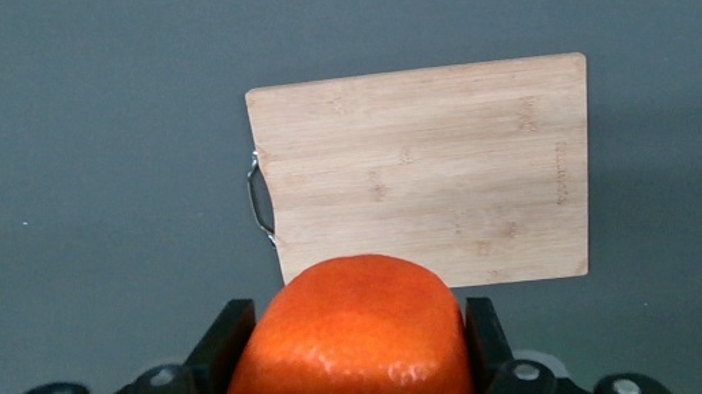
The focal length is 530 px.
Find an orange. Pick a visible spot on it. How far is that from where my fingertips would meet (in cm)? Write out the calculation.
Where the fingertips would meet: at (360, 344), depth ≈ 16.4 cm
Orange: at (352, 370), depth ≈ 11.7 cm
Forward = object depth − fingertip depth = 11.7 − 16.4 = -4.7 cm
Right of the fingertips ≈ 0.1 cm
Down from the fingertips ≈ -1.2 cm
Total distance = √(forward² + right² + down²) = √((-4.7)² + 0.1² + (-1.2)²) = 4.9 cm
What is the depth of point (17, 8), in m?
0.515
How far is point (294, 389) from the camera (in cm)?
11.6
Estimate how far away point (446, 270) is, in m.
0.573
